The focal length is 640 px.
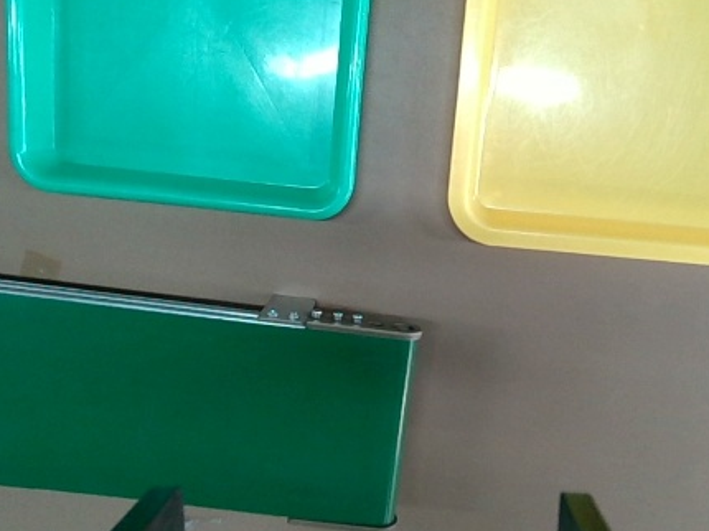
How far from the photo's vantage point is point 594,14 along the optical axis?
17.89 inches

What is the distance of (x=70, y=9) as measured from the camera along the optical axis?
1.613 ft

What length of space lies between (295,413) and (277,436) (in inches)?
0.90

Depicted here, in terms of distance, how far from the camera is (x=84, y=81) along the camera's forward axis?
50.1 cm

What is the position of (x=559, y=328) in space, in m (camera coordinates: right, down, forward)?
(0.168, 0.052, 0.506)

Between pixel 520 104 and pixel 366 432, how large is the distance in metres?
0.270

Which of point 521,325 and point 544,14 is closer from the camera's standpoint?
point 544,14

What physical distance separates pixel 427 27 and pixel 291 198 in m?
0.163

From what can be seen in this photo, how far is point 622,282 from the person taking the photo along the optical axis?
0.494 meters

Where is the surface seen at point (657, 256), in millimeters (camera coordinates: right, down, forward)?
(231, -7, 466)

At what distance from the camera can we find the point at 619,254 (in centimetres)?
46.8

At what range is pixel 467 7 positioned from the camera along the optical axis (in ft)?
1.444

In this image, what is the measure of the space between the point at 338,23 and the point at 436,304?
22.6cm

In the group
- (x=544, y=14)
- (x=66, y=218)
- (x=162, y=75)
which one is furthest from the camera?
(x=66, y=218)

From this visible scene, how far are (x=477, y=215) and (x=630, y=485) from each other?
0.913 feet

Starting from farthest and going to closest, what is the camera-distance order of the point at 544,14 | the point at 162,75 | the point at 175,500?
1. the point at 162,75
2. the point at 544,14
3. the point at 175,500

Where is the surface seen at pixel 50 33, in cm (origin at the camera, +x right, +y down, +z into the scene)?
(-22.2, -17.1, 49.4)

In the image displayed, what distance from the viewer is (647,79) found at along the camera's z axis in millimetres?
460

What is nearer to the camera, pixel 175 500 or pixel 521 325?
pixel 175 500

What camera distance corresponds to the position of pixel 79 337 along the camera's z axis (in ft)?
1.535

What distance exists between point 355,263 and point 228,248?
101 millimetres

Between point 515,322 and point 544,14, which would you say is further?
point 515,322

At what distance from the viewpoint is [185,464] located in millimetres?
481
